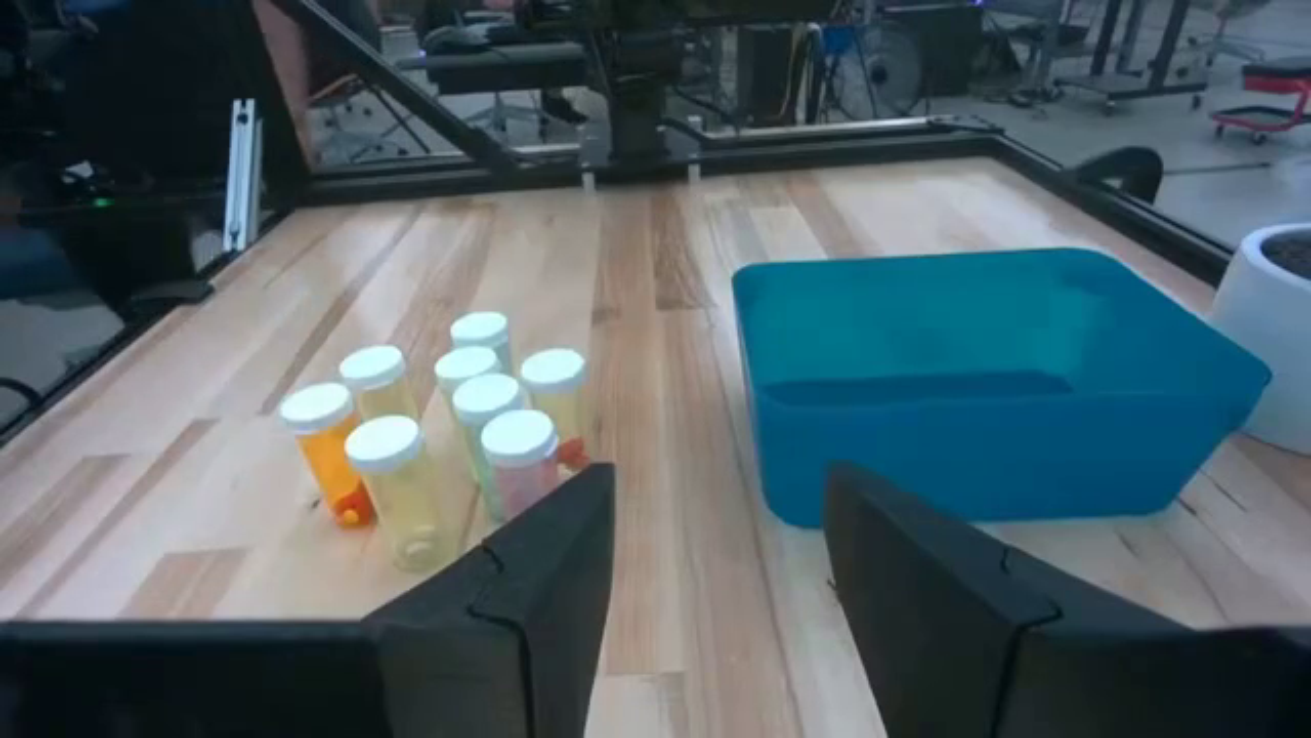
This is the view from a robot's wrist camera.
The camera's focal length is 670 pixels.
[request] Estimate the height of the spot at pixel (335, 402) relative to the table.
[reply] It's 0.062 m up.
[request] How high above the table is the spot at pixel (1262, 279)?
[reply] It's 0.072 m up.
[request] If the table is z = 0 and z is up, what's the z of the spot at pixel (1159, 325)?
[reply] Its height is 0.060 m.
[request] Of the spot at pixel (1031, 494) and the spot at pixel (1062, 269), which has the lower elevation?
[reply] The spot at pixel (1031, 494) is lower.
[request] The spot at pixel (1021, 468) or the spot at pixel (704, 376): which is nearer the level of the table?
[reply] The spot at pixel (704, 376) is lower.
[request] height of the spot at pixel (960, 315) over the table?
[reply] Its height is 0.035 m.
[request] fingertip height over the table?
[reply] The drop is 0.133 m.
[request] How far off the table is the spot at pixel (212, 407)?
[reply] It's 0.000 m up.
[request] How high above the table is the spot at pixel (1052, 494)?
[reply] Its height is 0.017 m.
